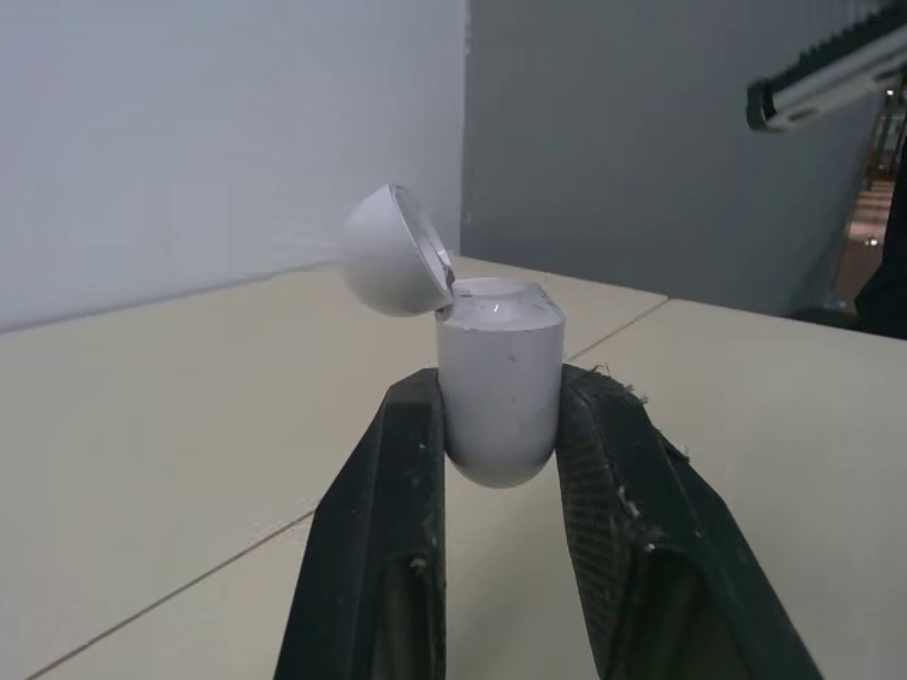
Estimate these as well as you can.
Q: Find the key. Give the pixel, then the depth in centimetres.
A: Not visible.
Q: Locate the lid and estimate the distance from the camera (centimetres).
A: x=396, y=248, 9 cm
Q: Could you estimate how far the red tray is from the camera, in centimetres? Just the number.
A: No red tray visible.
